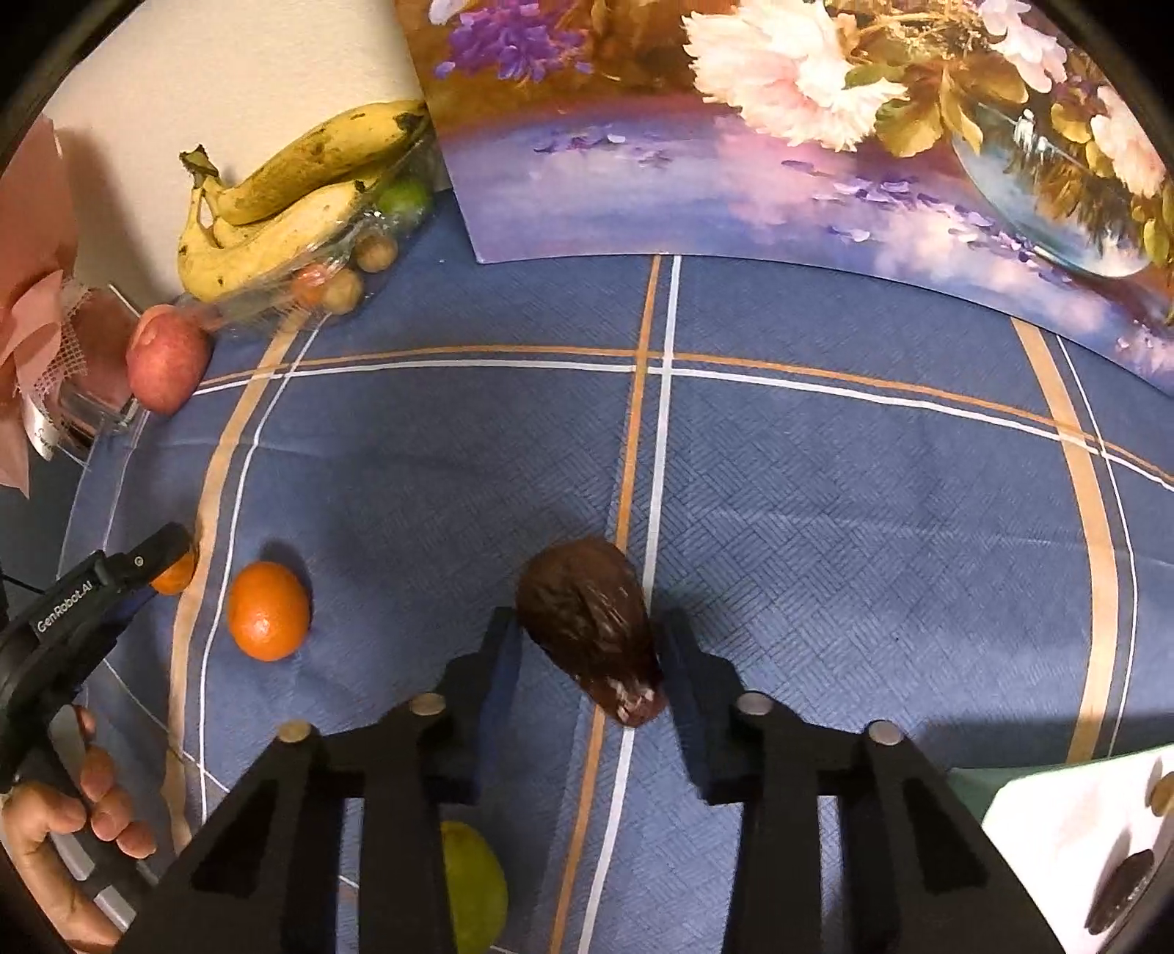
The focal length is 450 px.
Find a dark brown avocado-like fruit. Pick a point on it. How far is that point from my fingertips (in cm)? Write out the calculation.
Where the fingertips would meet: at (588, 628), depth ≈ 12.9 cm
Dark brown avocado-like fruit: at (580, 601), depth ≈ 11.0 cm
Ahead = object depth - fingertip depth = 11.0 - 12.9 = -1.9 cm
Right of the fingertips ≈ -0.2 cm
Down from the fingertips ≈ -1.2 cm
Total distance = √(ahead² + right² + down²) = √((-1.9)² + (-0.2)² + (-1.2)²) = 2.3 cm
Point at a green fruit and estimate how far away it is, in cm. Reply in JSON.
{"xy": [405, 200], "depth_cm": 20.0}
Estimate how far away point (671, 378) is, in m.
0.157
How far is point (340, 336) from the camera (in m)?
0.206
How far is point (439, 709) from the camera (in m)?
0.074
